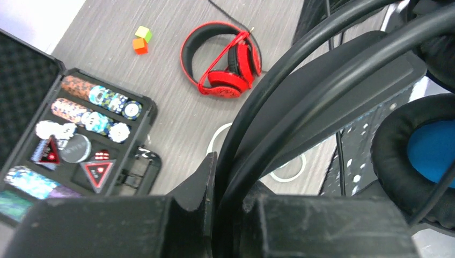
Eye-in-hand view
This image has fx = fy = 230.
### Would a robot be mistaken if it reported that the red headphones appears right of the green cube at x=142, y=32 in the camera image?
No.

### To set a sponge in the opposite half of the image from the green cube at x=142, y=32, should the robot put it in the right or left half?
Right.

